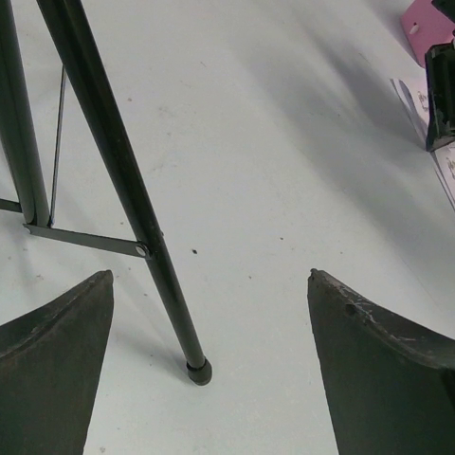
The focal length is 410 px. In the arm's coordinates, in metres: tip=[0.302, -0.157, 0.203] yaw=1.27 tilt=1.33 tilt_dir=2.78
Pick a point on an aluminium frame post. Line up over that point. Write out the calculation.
Aluminium frame post: at (71, 35)
Going straight down, the gripper lands at: (149, 359)
Error right in the image: about -0.057 m
Error up in the image: about 0.065 m
Image right, in the arm's axes = (cos(yaw), sin(yaw)) = (cos(1.27), sin(1.27)) = (0.296, 0.955)
Image up, in the arm's axes = (-sin(yaw), cos(yaw)) = (-0.955, 0.296)
Move = error right * image right + error up * image up = -0.057 * (0.296, 0.955) + 0.065 * (-0.955, 0.296) = (-0.079, -0.035) m
New position = tip + move = (0.302, -0.157) + (-0.079, -0.035) = (0.223, -0.192) m
Distance to move = sqrt((-0.079)^2 + (-0.035)^2) = 0.086 m
Already lined up (within 0.02 m)? 0.086 >= 0.02, so no
